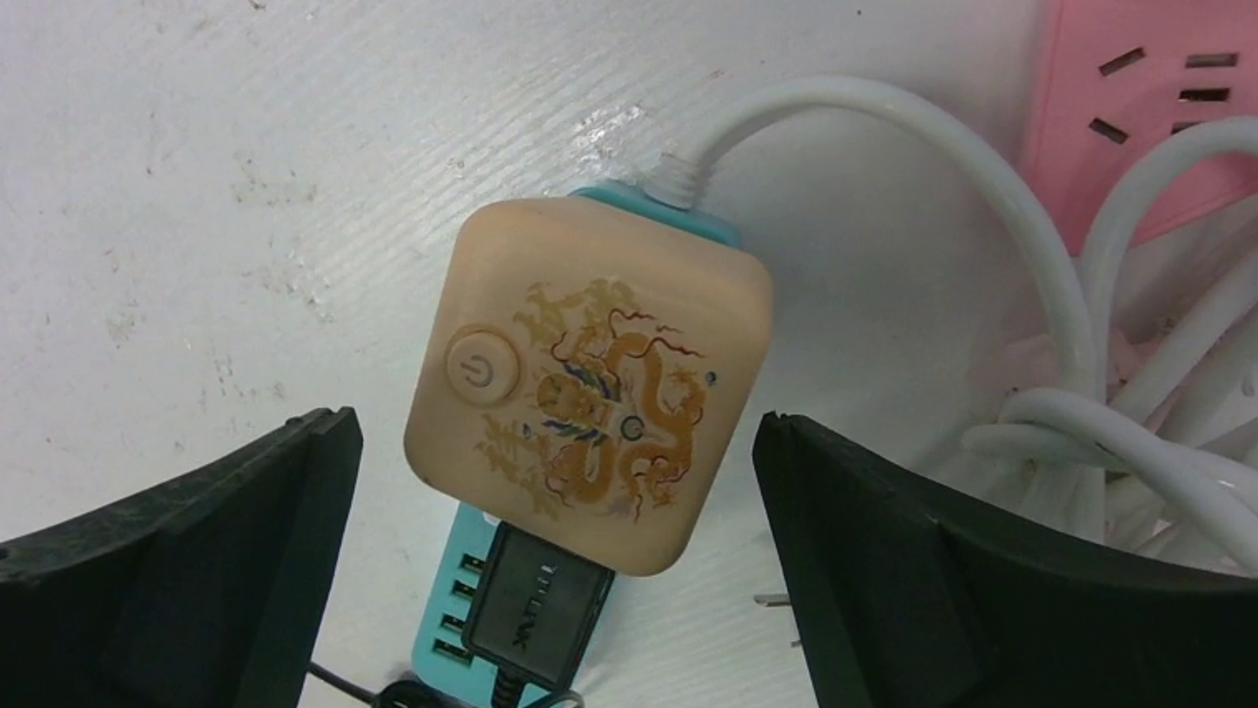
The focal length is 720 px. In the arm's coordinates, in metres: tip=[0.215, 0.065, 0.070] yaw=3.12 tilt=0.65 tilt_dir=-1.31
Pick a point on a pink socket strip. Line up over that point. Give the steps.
Pink socket strip: pixel (1157, 57)
Where the gripper would land: (555, 421)
Error right in the picture ≈ 0.116 m
Error up in the picture ≈ 0.074 m
Picture right, in the arm's axes = (cos(yaw), sin(yaw)) = (cos(3.12), sin(3.12)) = (-1.000, 0.022)
Picture up, in the arm's axes = (-sin(yaw), cos(yaw)) = (-0.022, -1.000)
Move = error right * picture right + error up * picture up = 0.116 * (-1.000, 0.022) + 0.074 * (-0.022, -1.000) = (-0.118, -0.071) m
Goal = tip + move = (0.215, 0.065) + (-0.118, -0.071) = (0.097, -0.006) m
Length of the move = sqrt((-0.118)^2 + (-0.071)^2) = 0.138 m
Lined up to begin with (within 0.02 m)? 0.138 >= 0.02, so no
